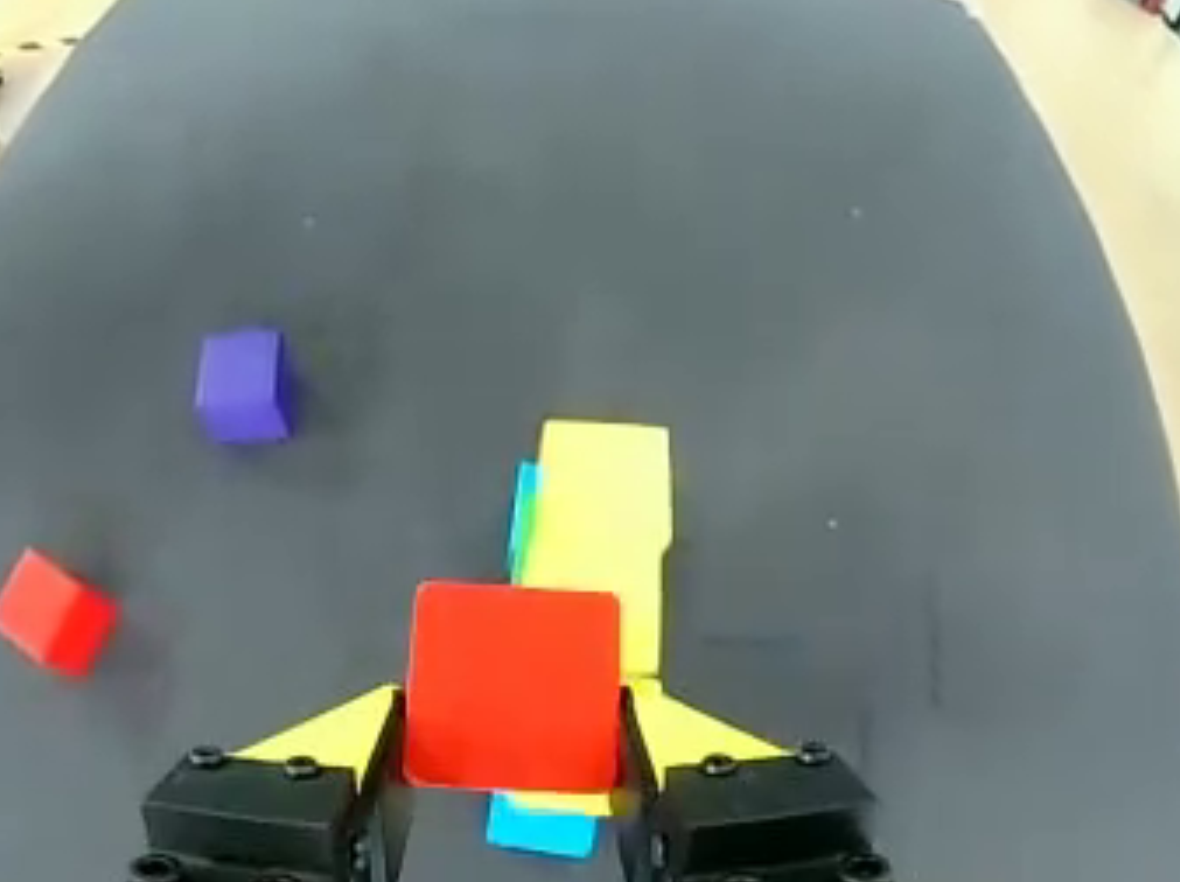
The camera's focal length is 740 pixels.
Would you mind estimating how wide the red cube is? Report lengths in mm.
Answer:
30
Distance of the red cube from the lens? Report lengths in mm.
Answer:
97
